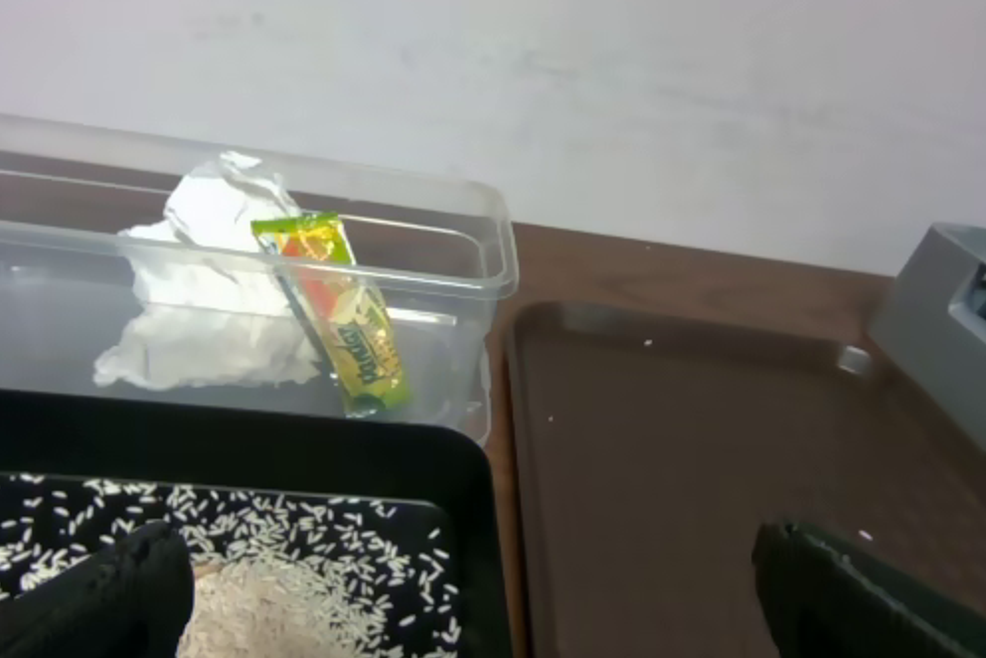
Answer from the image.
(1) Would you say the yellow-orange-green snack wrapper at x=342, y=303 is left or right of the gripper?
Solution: Confirmed: left.
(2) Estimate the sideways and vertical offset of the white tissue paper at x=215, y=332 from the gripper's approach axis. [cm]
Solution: Move the gripper 12.0 cm left and 6.4 cm down.
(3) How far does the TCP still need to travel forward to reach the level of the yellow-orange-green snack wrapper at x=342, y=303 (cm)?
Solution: Still 19.6 cm.
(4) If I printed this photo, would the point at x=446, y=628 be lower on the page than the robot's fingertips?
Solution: Yes.
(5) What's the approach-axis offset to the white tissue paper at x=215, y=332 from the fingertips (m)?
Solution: 0.199 m forward.
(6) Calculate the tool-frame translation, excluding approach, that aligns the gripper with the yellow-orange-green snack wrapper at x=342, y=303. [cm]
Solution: Go 5.7 cm left and 4.7 cm down.
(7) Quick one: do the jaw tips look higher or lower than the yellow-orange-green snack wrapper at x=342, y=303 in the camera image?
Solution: The jaw tips are lower in the camera image.
